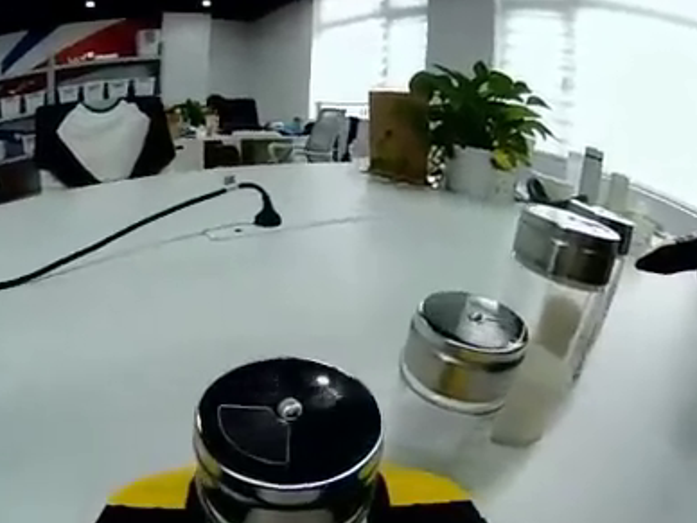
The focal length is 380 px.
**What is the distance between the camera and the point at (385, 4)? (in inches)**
Approx. 116.7 inches.

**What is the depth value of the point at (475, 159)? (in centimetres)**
Approx. 88.9 centimetres.

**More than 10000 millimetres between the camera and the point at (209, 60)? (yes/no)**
No.

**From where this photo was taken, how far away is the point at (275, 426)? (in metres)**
Approx. 0.074 metres.

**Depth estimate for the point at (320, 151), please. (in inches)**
Approx. 108.9 inches.

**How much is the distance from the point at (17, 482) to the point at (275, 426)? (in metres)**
Approx. 0.156 metres.

